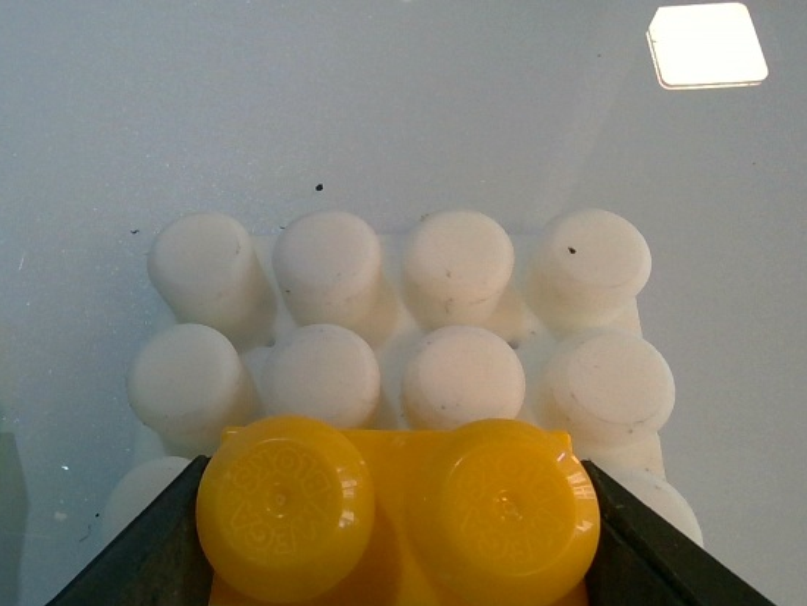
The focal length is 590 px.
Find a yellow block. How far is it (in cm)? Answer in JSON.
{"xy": [471, 521], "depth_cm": 7.7}
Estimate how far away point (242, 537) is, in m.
0.079
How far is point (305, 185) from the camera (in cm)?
17.0
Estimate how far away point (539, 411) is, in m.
0.129
